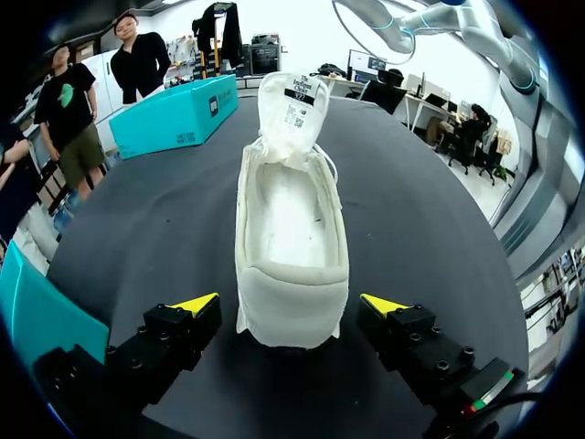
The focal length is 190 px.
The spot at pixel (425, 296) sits seventeen centimetres from the camera.
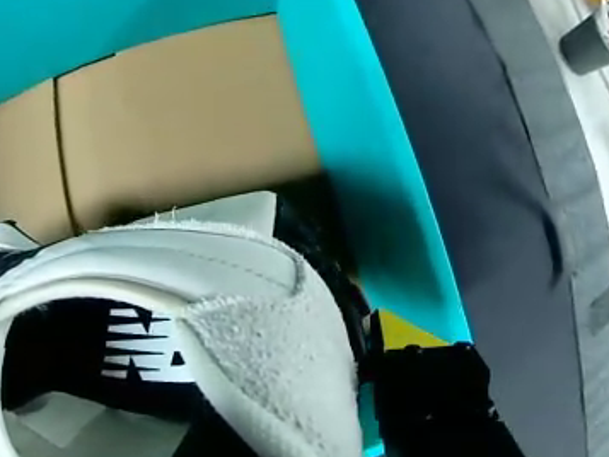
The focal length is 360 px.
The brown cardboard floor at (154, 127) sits twenty-five centimetres from the camera.
